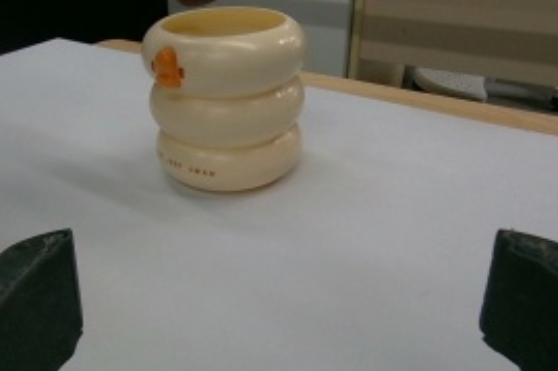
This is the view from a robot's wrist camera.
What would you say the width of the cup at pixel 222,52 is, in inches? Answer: ~3.8 inches
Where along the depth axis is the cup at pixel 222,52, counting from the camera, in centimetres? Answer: ~24.5 centimetres
